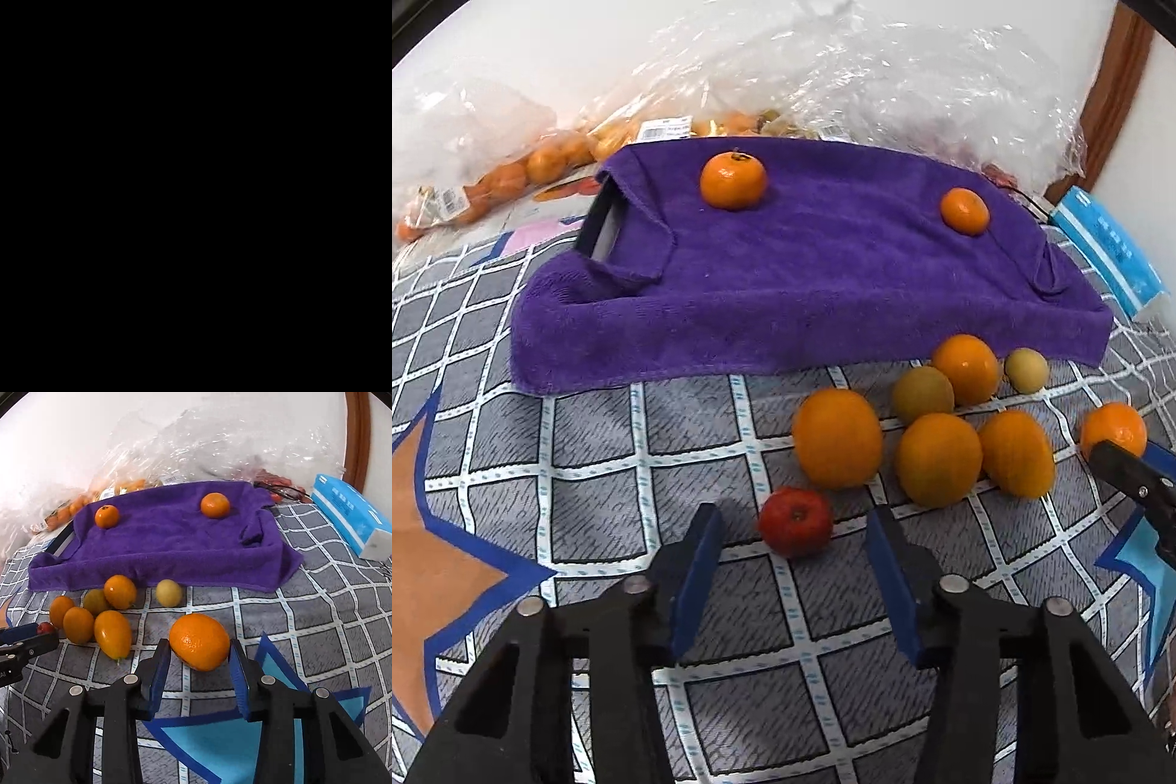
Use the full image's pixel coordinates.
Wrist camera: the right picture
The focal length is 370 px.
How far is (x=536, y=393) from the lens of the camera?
0.13 meters

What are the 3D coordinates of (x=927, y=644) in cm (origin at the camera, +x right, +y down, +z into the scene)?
(2.8, 5.0, 5.8)

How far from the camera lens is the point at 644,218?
0.656 ft

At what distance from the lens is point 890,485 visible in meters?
0.14

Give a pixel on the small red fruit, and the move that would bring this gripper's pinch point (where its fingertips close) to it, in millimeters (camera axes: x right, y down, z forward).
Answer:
(796, 520), offset (0, -5, -20)

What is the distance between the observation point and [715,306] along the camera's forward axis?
0.13m

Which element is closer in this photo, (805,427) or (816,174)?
(805,427)

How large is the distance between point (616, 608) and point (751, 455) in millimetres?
80

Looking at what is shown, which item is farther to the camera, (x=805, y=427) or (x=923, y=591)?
(x=805, y=427)

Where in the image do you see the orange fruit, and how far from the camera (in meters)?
[837, 436], 0.119 meters

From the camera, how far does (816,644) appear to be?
0.10 m

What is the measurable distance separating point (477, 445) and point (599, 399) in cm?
6.1

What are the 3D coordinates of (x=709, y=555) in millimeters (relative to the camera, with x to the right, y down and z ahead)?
(-21, 45, 95)

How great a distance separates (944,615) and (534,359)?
161 millimetres

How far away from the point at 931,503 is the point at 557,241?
0.26 metres

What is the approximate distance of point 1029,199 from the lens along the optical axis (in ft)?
1.08

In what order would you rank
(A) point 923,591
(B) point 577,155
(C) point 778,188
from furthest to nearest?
(B) point 577,155
(C) point 778,188
(A) point 923,591

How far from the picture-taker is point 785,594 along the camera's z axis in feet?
0.35

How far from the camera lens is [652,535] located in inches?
4.42
